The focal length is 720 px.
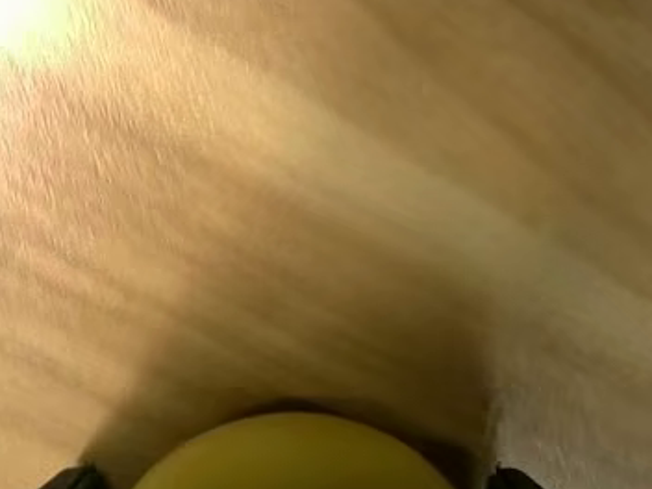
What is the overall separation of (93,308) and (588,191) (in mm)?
62

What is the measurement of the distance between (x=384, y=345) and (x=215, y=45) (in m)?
0.042

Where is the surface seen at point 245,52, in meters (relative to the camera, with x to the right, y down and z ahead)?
(-0.009, -0.021, 0.079)

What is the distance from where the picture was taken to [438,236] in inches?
3.47

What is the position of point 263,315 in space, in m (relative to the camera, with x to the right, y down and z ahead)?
(-0.008, 0.009, 0.090)

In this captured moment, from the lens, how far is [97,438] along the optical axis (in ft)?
0.307

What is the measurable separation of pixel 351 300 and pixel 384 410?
0.054ft

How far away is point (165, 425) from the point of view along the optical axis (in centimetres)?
9.4

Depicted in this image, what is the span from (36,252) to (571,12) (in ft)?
0.222

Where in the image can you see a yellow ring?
(286,482)

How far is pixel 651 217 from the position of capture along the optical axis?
8.9cm

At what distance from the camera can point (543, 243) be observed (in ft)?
0.293

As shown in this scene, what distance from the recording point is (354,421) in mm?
90

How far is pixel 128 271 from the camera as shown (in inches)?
3.40

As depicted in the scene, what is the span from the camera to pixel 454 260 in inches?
3.51
